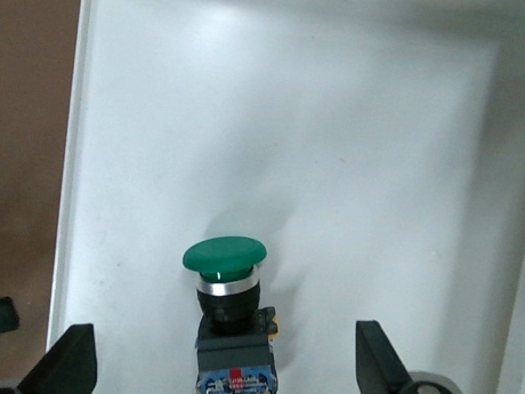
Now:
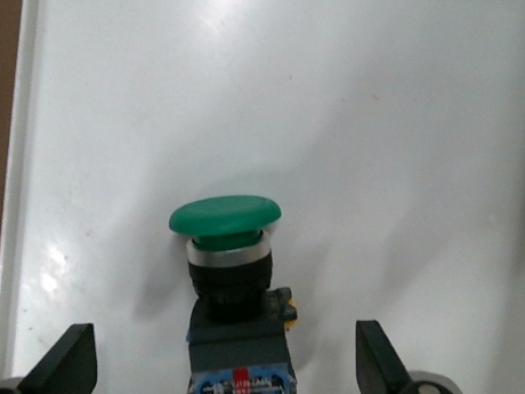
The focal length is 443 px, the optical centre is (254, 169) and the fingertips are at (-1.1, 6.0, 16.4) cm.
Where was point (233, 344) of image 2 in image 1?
[230, 351]
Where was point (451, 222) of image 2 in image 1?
[402, 256]
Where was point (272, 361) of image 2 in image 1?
[259, 364]
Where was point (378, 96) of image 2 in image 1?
[344, 159]
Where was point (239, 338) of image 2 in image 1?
[233, 348]
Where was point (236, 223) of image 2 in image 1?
[233, 263]
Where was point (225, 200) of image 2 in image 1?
[224, 242]
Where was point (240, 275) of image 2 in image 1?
[235, 300]
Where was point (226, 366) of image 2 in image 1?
[224, 367]
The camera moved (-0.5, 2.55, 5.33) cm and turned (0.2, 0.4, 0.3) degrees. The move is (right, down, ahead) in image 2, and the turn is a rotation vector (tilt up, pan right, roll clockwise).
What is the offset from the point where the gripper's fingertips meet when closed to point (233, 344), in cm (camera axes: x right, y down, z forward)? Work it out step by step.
In image 1: (230, 351)
Lens distortion: small
Without the rotation = (230, 351) rotated by (-0.2, -0.4, -0.3) degrees = (228, 353)
Shift in y = 353 − 344 = 9 px, too small to triangulate
Estimated depth ≈ 15.2 cm
Right of the camera = (x − centre x) × depth / focal length = (233 − 254) × 15.2 / 443 = -0.7 cm
Down from the camera = (y − centre y) × depth / focal length = (344 − 169) × 15.2 / 443 = 6.0 cm
From the fingertips = (right, down, depth) − fingertips = (-0.7, 6.0, 15.2) − (-1.1, 6.0, 16.4) = (0.4, 0.0, -1.2) cm
Between the fingers? yes
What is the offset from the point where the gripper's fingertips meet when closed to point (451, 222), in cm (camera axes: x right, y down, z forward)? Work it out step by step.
In image 1: (402, 256)
Lens distortion: small
Without the rotation = (402, 256) rotated by (-0.2, -0.4, -0.3) degrees = (399, 257)
Shift in x = 399 − 451 = -52 px
Pixels from centre = 399 − 254 = 145 px
Depth = (focal length × move right − pixels from centre × move ahead) / shift = (443 × (-0.5) − 145 × 5.33) / (-52) = (-221.5 − 772.85) / (-52) = -994.35 / (-52) = 19.1 cm
Right of the camera = (x − centre x) × depth / focal length = (451 − 254) × 19.1 / 443 = 8.5 cm
Down from the camera = (y − centre y) × depth / focal length = (222 − 169) × 19.1 / 443 = 2.3 cm
From the fingertips = (right, down, depth) − fingertips = (8.5, 2.3, 19.1) − (-1.1, 6.0, 16.4) = (9.6, -3.7, 2.7) cm
Between the fingers? no
